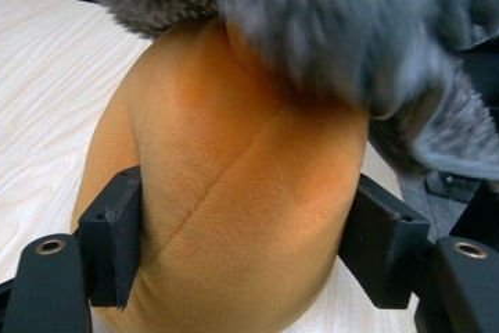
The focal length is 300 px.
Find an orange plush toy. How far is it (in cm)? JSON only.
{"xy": [246, 147], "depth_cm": 7.2}
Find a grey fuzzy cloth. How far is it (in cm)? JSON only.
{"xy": [365, 50], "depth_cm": 5.9}
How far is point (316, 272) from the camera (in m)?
0.081
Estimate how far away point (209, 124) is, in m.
0.074
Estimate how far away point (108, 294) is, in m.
0.070
